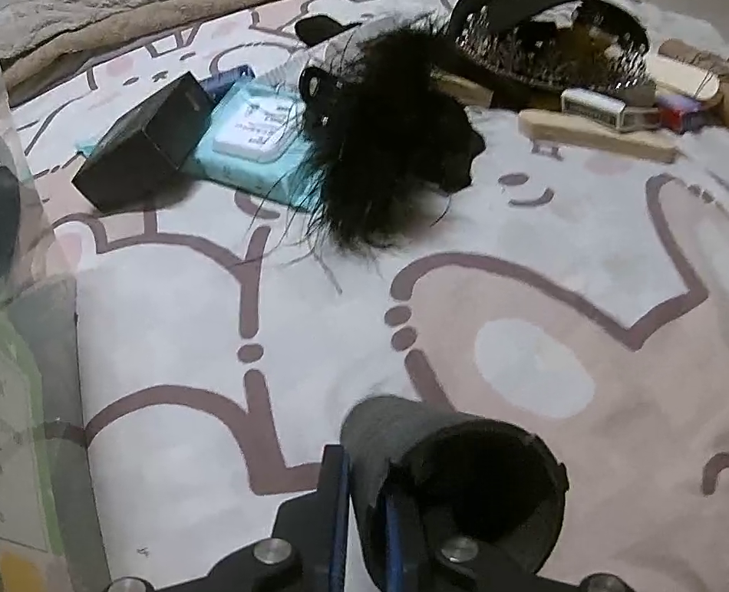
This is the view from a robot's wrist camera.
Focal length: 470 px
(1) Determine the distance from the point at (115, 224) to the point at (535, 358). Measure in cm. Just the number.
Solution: 32.4
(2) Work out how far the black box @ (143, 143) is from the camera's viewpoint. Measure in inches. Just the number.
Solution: 12.3
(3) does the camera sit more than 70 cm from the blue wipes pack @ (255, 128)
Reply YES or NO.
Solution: NO
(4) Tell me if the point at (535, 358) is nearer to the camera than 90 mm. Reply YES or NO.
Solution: NO
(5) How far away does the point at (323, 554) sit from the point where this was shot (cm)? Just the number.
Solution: 7.4
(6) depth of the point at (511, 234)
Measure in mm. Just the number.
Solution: 275
